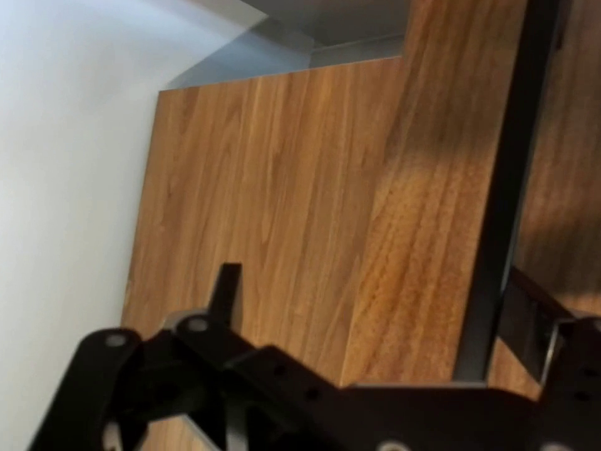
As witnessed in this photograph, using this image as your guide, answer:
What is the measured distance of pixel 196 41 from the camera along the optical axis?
0.798m

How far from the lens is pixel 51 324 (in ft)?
2.330

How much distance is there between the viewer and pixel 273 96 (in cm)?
54.0

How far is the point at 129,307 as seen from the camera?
76.3 centimetres

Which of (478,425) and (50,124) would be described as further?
(50,124)

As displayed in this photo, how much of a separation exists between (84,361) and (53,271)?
69.3 cm

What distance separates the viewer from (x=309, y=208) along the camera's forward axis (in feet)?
1.577

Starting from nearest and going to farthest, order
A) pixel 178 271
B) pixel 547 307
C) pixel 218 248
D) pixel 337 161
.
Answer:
pixel 547 307, pixel 337 161, pixel 218 248, pixel 178 271

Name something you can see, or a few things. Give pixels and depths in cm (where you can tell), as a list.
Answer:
- pale wall [29,188]: 65.9 cm
- handle [502,207]

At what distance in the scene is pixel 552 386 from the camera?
0.089 metres

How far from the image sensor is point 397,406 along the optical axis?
9.0 centimetres

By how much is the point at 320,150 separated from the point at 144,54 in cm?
43.3

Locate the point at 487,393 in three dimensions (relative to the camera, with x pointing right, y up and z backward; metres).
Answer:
(0.038, -0.034, -0.096)

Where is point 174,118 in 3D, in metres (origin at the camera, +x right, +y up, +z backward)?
(-0.199, 0.169, -0.713)

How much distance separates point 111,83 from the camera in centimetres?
71.5

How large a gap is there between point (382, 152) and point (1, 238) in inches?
22.10

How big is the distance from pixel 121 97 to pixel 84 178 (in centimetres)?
14.5

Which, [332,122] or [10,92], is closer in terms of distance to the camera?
[332,122]
